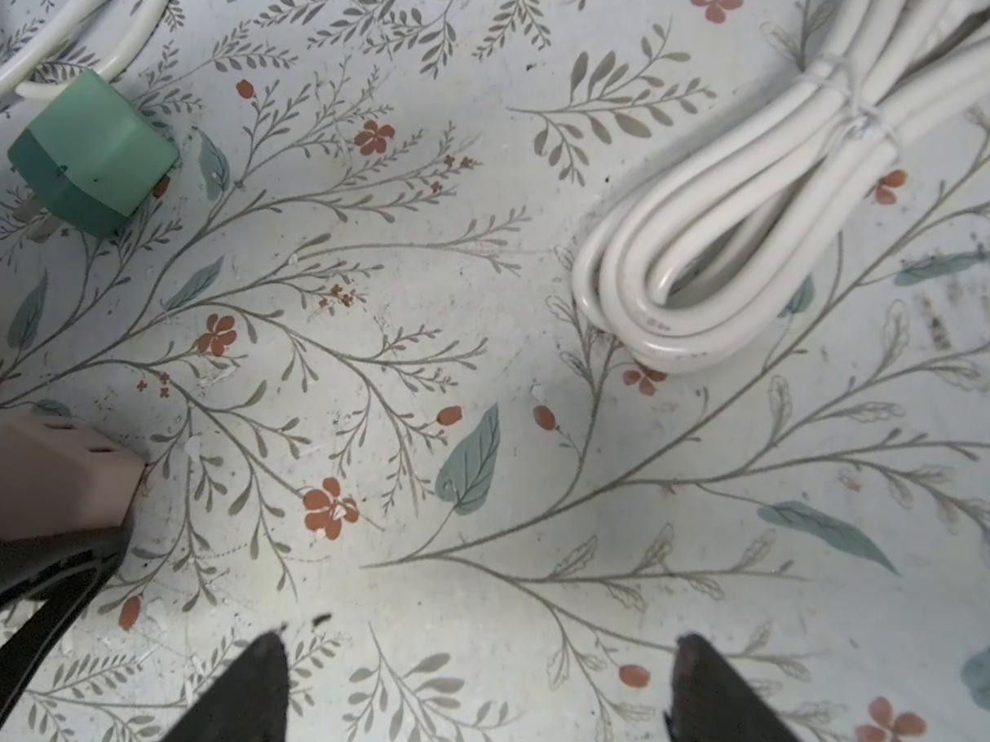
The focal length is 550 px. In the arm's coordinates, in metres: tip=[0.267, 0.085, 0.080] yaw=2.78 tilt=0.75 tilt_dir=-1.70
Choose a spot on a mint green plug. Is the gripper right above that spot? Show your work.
Mint green plug: at (87, 154)
Where the gripper would land: (537, 604)
Offset right in the image ≈ -0.159 m
Offset up in the image ≈ 0.141 m
Image right, in the arm's axes = (cos(yaw), sin(yaw)) = (cos(2.78), sin(2.78)) = (-0.935, 0.354)
Image up, in the arm's axes = (-sin(yaw), cos(yaw)) = (-0.354, -0.935)
Move = offset right × image right + offset up × image up = -0.159 × (-0.935, 0.354) + 0.141 × (-0.354, -0.935) = (0.099, -0.188) m
New position = tip + move = (0.267, 0.085) + (0.099, -0.188) = (0.366, -0.103) m
Distance to move = √(0.099² + (-0.188)²) = 0.212 m
Lined up (within 0.02 m)? 0.212 ≥ 0.02, so no
